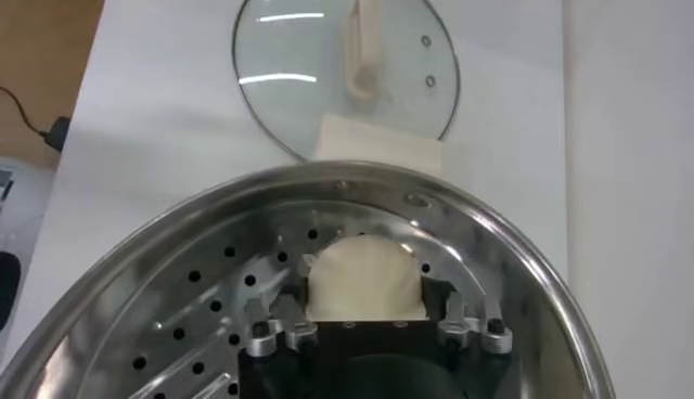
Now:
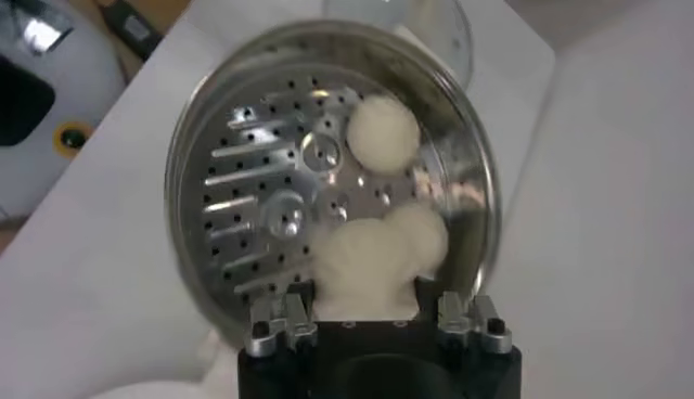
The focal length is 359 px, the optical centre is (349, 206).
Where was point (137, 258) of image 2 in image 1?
out of view
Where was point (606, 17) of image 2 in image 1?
out of view
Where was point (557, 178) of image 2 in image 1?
[626, 165]
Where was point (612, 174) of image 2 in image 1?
out of view
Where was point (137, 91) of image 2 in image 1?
[33, 305]
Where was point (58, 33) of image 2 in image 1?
out of view
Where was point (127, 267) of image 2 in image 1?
out of view
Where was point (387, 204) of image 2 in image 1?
hidden
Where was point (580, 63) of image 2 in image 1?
out of view
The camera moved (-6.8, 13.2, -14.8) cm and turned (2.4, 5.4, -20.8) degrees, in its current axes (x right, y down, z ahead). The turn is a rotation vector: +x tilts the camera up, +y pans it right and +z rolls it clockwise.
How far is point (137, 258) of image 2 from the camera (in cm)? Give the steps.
Same point in image 1: out of view, so can't triangulate
Estimated depth ≈ 41.6 cm
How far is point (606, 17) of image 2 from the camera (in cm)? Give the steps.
Same point in image 1: out of view, so can't triangulate
Estimated depth ≈ 70.0 cm
